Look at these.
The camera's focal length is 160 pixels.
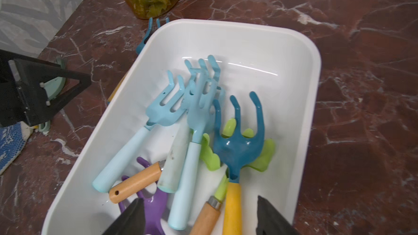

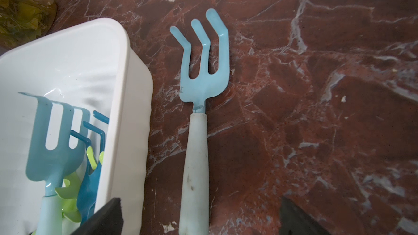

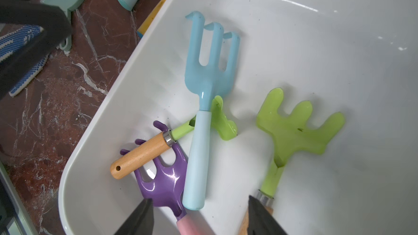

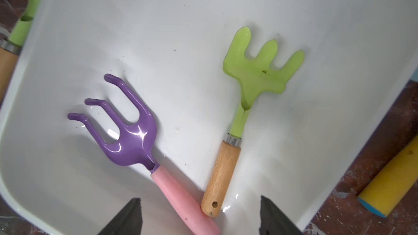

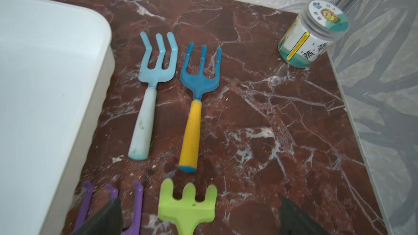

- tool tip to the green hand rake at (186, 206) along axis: 7 centimeters.
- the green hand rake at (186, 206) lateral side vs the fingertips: Left.
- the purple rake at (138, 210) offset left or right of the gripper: 8 centimeters to the left.
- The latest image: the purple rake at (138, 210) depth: 20 centimeters.
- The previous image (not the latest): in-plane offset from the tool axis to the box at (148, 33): 6 centimeters to the left, 8 centimeters up.
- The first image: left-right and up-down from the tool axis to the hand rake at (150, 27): 12 centimeters to the left, 9 centimeters up.
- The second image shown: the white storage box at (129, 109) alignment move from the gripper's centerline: 6 centimeters to the left, 3 centimeters up.
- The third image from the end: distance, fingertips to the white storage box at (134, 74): 14 centimeters.
